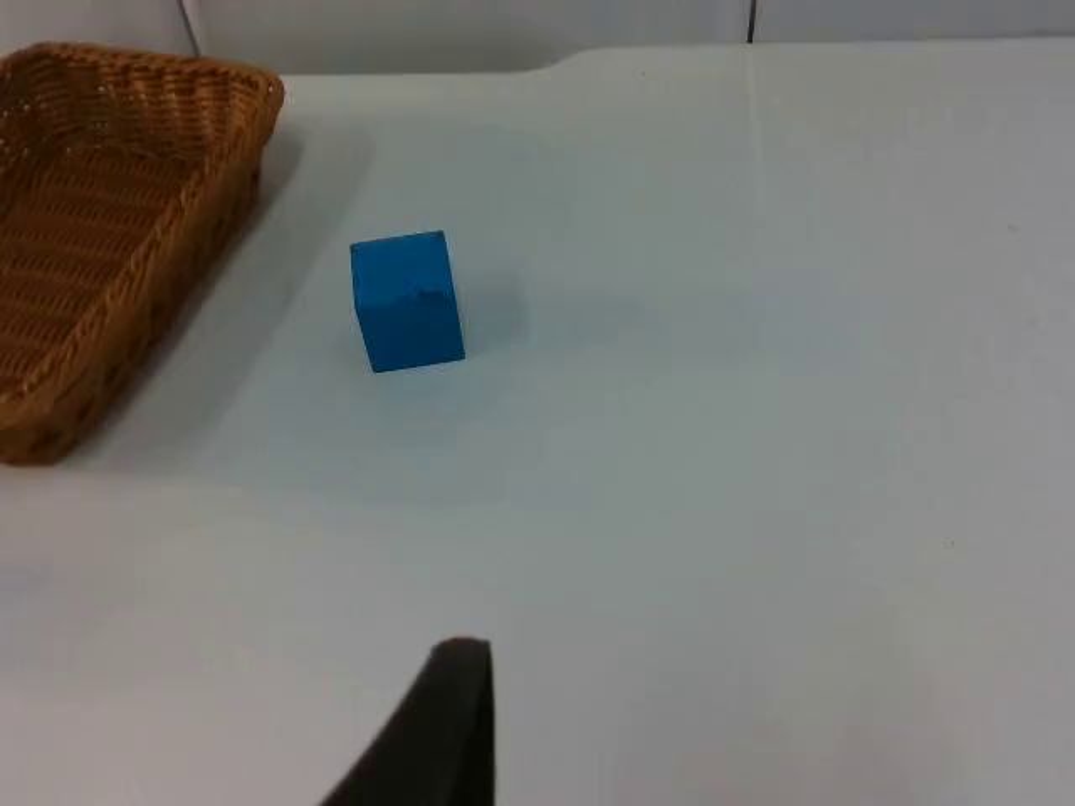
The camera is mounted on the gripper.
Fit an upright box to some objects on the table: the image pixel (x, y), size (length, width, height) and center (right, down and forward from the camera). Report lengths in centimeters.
- blue cube: [405, 301]; [4.8, 4.8, 4.9]; [-6.6, -5.0, 53.2] cm

